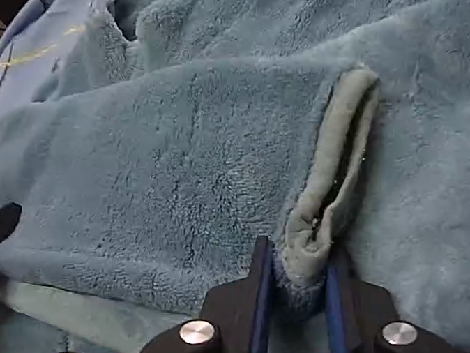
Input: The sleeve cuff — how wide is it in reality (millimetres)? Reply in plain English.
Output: About 14 millimeters, judging by the image.
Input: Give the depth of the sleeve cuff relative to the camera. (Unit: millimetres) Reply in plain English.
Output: About 114 millimeters from the camera.
